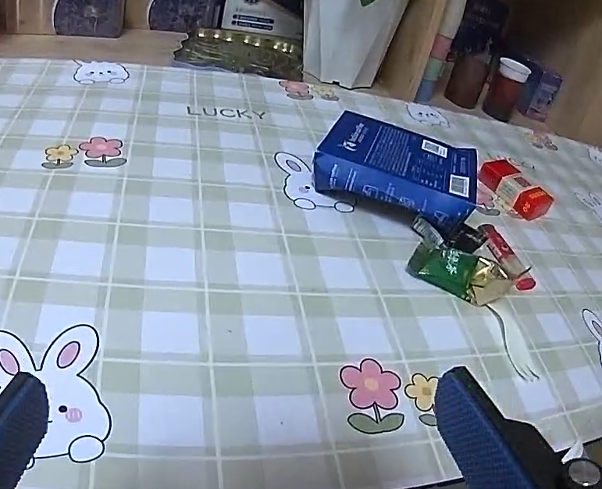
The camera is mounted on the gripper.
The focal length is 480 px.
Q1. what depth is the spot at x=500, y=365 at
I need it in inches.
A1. around 13.3 in

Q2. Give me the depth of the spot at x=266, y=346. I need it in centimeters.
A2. around 30.0 cm

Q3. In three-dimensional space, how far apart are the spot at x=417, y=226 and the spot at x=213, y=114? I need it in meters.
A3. around 0.258 m

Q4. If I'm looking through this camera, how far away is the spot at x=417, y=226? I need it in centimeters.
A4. around 43.1 cm

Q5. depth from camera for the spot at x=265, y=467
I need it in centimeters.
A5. around 23.8 cm

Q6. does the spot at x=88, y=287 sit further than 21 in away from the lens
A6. no

